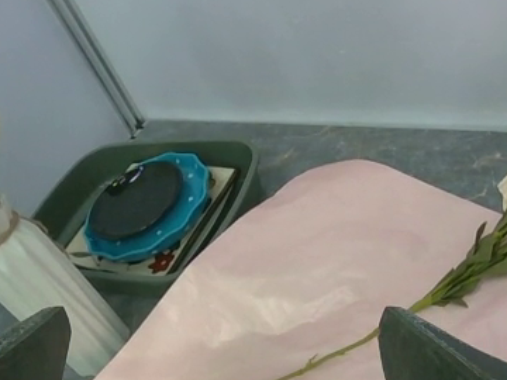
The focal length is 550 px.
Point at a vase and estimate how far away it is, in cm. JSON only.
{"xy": [14, 258], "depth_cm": 53.1}
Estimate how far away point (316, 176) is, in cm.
68.8
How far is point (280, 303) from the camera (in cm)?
60.6
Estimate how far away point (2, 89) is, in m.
0.87
